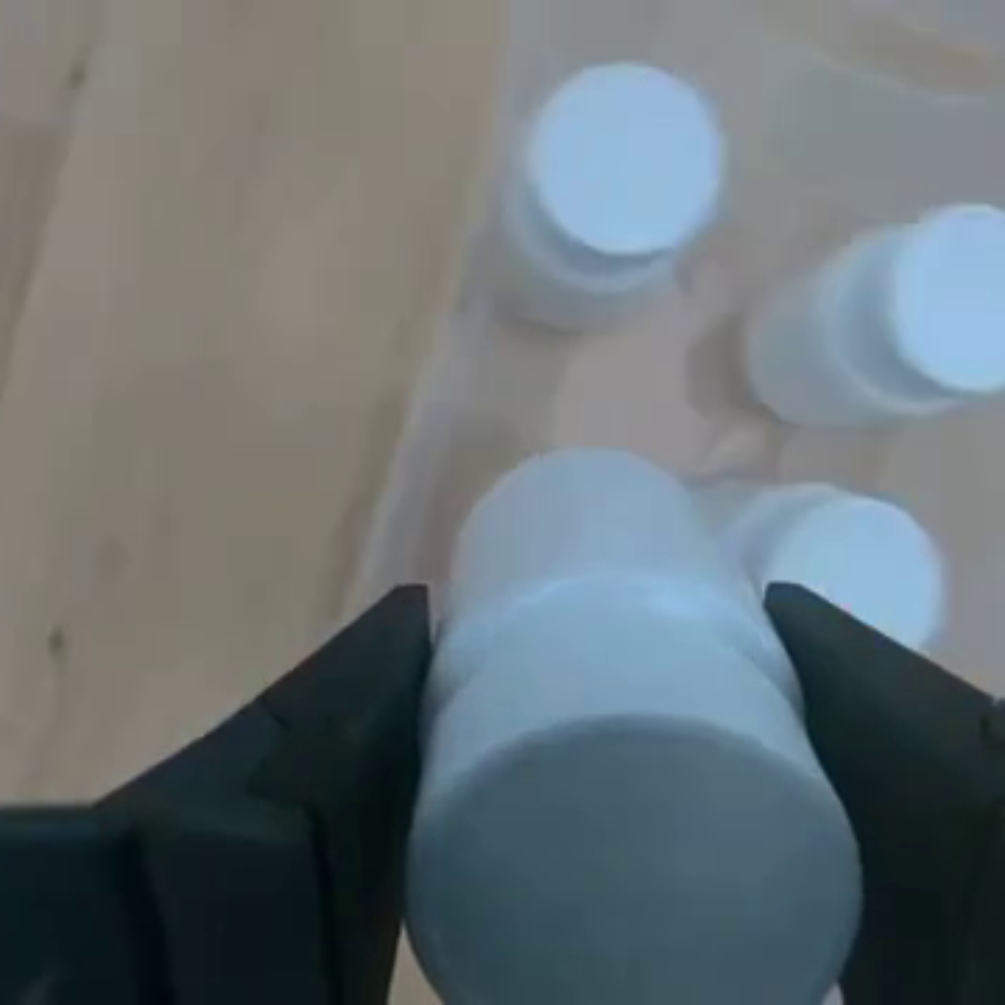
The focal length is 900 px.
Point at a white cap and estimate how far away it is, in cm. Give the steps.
Position in the image: (626, 138)
Opposite edges: (526, 160), (724, 160)
Apparent span = 724 - 526 = 198 px
True span ≈ 3.9 cm
Depth = focal length · true span / apparent span = 900 · 3.9 / 198 = 17.7 cm
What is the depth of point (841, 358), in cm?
19.1
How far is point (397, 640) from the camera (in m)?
0.091
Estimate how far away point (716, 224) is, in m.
0.249
